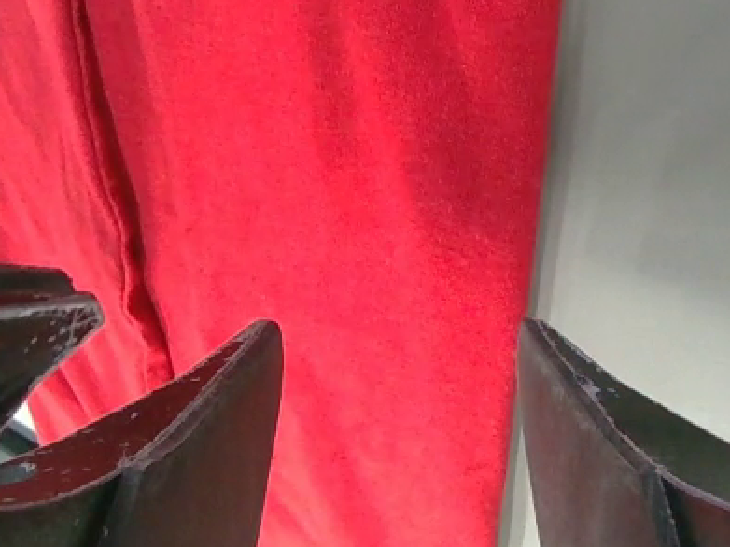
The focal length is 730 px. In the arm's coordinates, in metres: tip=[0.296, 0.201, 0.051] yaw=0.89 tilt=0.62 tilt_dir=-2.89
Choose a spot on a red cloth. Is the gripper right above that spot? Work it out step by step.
Red cloth: at (219, 49)
Going straight down, the gripper lands at: (466, 262)
Error right in the picture ≈ -0.070 m
Error up in the picture ≈ 0.041 m
Picture right, in the arm's axes = (cos(yaw), sin(yaw)) = (cos(0.89), sin(0.89)) = (0.629, 0.777)
Picture up, in the arm's axes = (-sin(yaw), cos(yaw)) = (-0.777, 0.629)
Move = error right · picture right + error up · picture up = -0.070 · (0.629, 0.777) + 0.041 · (-0.777, 0.629) = (-0.076, -0.029) m
Goal = tip + move = (0.296, 0.201) + (-0.076, -0.029) = (0.220, 0.172) m
Distance to move = √((-0.076)² + (-0.029)²) = 0.081 m
Lined up (within 0.02 m)? 0.081 ≥ 0.02, so no
